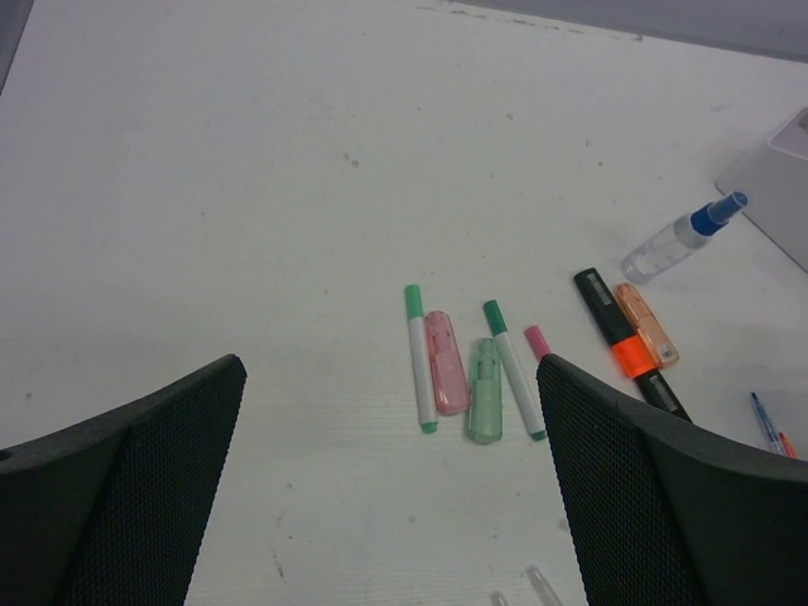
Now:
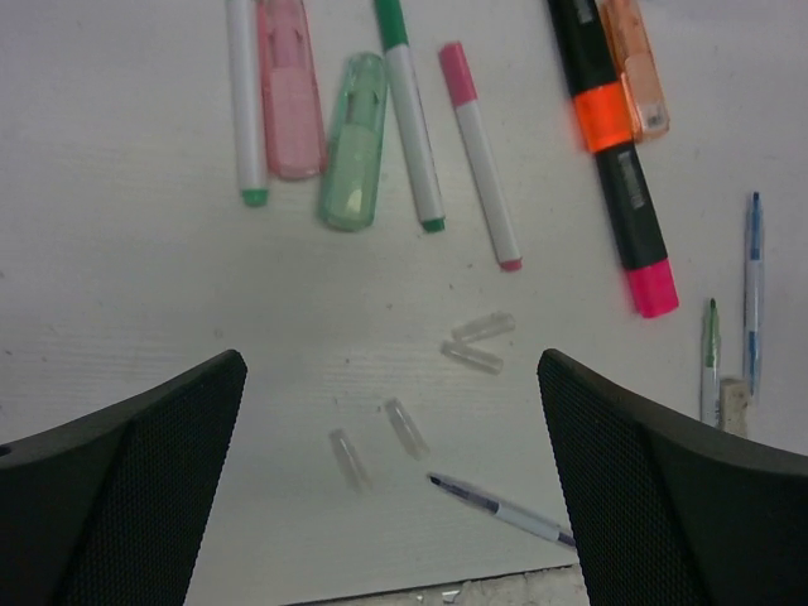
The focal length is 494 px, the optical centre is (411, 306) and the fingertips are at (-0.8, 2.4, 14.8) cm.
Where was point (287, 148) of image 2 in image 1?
[448, 396]
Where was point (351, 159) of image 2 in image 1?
[485, 399]
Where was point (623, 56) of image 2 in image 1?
[636, 319]
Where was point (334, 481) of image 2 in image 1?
out of view
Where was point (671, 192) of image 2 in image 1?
[694, 398]
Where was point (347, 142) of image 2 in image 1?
[481, 389]
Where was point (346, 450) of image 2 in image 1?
out of view
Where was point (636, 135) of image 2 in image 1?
[658, 364]
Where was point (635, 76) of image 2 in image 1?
[647, 329]
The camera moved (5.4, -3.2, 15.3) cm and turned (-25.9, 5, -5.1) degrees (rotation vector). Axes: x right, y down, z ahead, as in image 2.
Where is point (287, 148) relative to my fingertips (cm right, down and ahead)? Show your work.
Same point in image 1: (448, 396)
Lens distortion: small
Corrected for the turn = (448, 396) rotated by (25.9, -5, 5.1) degrees = (406, 170)
Disparity in x = 406 - 287 = 119 px
Pixels from centre = 406 - 411 = -5 px
Depth = (focal length · move right - pixels from centre · move ahead) / disparity = (494 · 5.4 - (-5) · 15.3) / 119 = (2667.6 - (-76.5)) / 119 = 2744.1 / 119 = 23.1 cm
Right of the camera ≈ -5.9 cm
Down from the camera ≈ -7.5 cm
Offset = (right, down, depth) - fingertips = (-5.9, -7.5, 23.1) - (-0.8, 2.4, 14.8) = (-5.1, -9.9, 8.3) cm
Between the fingers? no
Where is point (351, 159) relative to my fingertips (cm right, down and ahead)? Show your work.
Same point in image 1: (485, 399)
Lens distortion: small
Corrected for the turn = (485, 399) rotated by (25.9, -5, 5.1) degrees = (443, 176)
Disparity in x = 443 - 351 = 92 px
Pixels from centre = 443 - 411 = 32 px
Depth = (focal length · move right - pixels from centre · move ahead) / disparity = (494 · 5.4 - 32 · 15.3) / 92 = (2667.6 - 489.6) / 92 = 2178 / 92 = 23.7 cm
Right of the camera = (x - centre x) · depth / focal length = (351 - 411) · 23.7 / 494 = -2.9 cm
Down from the camera = (y - centre y) · depth / focal length = (159 - 306) · 23.7 / 494 = -7.1 cm
Offset = (right, down, depth) - fingertips = (-2.9, -7.1, 23.7) - (-0.8, 2.4, 14.8) = (-2.1, -9.5, 8.9) cm
Between the fingers? no
